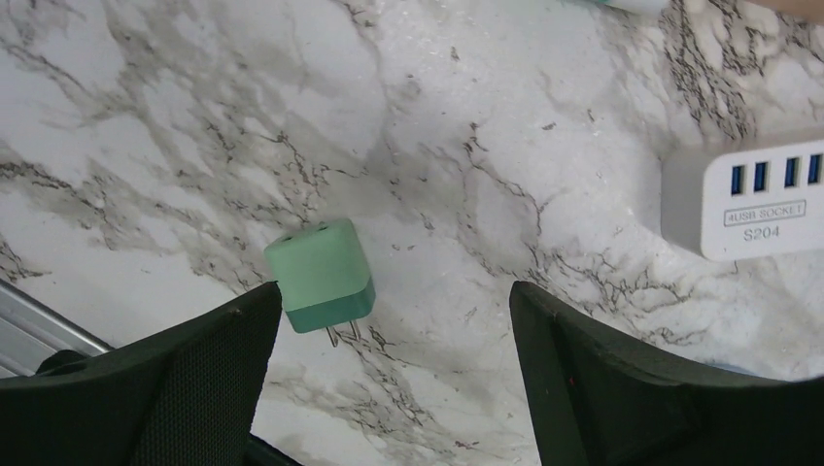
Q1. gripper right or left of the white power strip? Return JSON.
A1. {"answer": "left"}

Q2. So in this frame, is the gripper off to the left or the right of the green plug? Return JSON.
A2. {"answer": "right"}

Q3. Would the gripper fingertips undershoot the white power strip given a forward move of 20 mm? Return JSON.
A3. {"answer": true}

